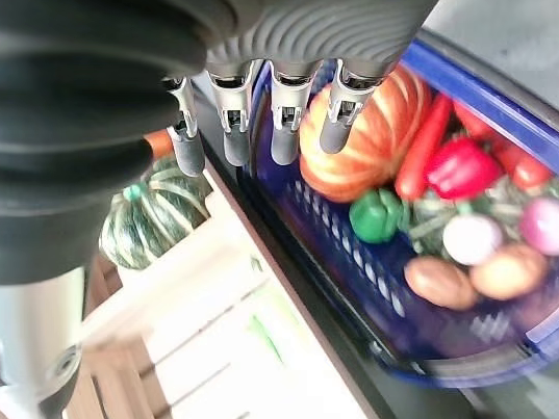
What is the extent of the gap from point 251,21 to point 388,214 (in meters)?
0.492

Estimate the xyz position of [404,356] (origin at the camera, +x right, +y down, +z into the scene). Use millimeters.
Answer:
(167, 197, 442)

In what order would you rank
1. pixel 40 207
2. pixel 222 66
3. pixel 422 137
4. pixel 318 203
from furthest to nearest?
pixel 318 203 > pixel 422 137 > pixel 222 66 > pixel 40 207

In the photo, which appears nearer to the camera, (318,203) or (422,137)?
(422,137)

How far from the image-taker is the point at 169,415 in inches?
21.78

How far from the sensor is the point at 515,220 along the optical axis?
18.32 inches

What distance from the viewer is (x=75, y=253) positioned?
0.062 m

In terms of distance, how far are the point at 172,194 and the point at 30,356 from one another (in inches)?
17.91

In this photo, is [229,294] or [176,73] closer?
[176,73]

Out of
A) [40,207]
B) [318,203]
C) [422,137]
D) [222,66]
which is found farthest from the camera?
[318,203]

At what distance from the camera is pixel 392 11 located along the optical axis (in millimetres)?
77

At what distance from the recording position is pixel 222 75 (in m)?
0.124

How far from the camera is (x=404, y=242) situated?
57.3cm

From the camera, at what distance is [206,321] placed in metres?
0.601

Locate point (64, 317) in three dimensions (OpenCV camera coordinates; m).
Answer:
(-0.046, 0.023, 0.066)

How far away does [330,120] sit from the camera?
6.58 inches

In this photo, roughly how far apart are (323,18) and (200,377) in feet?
2.080

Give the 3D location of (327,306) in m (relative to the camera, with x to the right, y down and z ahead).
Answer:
(0.068, 0.137, 0.464)

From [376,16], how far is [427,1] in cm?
1.1

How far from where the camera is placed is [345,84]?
132mm

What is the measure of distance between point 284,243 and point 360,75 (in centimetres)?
40.2

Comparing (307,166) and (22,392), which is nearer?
(22,392)
